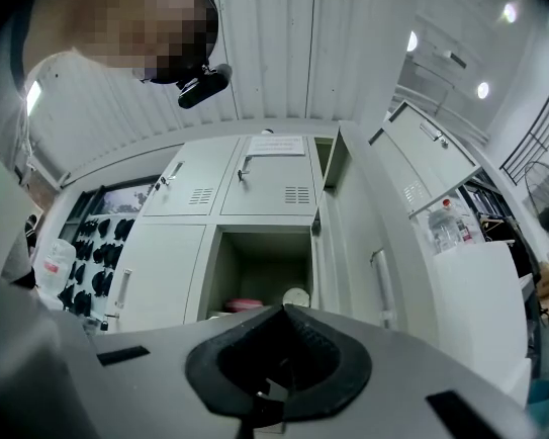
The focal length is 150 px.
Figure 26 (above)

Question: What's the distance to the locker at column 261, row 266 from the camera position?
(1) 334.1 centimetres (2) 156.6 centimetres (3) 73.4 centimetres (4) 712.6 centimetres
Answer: 3

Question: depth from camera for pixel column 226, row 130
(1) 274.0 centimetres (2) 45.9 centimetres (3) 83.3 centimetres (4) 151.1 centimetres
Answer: 4

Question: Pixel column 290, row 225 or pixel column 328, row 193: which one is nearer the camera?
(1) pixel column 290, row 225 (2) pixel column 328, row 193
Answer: 2

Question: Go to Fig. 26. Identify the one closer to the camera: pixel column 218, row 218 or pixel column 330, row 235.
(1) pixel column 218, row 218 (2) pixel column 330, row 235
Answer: 2

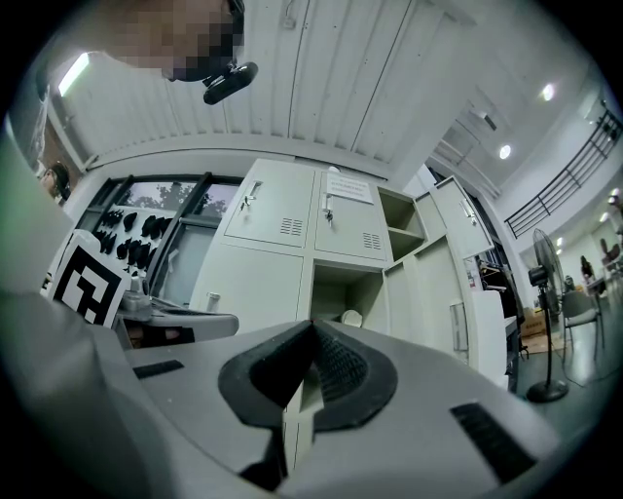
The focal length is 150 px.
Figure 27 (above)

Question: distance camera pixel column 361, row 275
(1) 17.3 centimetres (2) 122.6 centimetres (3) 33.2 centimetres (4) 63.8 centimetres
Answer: 4

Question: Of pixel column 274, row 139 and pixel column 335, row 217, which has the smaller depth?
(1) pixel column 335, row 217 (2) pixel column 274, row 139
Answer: 1

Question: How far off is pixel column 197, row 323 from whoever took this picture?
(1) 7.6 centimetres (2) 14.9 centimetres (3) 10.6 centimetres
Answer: 3

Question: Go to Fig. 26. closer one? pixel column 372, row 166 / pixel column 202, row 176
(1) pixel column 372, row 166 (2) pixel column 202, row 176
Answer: 1

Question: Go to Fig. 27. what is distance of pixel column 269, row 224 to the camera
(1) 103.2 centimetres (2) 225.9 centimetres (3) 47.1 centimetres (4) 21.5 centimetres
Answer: 3

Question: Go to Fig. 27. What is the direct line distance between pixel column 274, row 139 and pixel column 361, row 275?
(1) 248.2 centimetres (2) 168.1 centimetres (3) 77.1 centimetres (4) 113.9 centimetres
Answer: 2

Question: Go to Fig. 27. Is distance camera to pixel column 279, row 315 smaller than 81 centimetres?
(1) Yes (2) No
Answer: 1

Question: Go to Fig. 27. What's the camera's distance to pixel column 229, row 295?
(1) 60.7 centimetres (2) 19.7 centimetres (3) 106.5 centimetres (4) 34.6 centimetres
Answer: 4

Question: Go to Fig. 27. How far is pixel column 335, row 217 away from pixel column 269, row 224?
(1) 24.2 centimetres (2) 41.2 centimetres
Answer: 1

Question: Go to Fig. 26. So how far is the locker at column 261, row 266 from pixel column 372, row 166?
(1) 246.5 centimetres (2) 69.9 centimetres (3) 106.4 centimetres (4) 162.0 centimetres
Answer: 2

